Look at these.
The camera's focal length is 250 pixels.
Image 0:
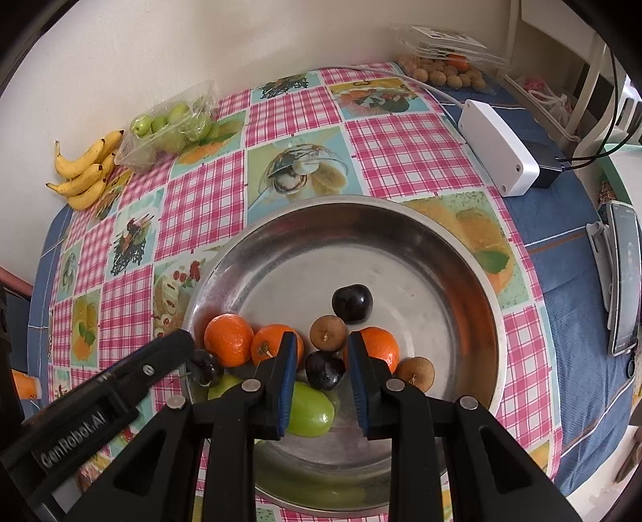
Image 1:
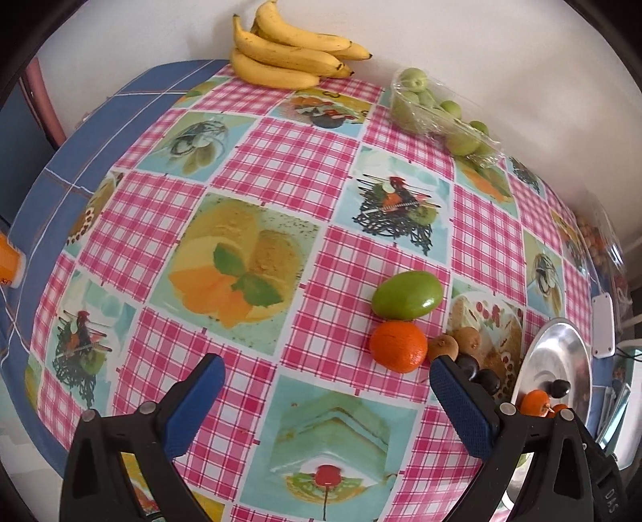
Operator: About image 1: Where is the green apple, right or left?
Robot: right
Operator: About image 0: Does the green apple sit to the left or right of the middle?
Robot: left
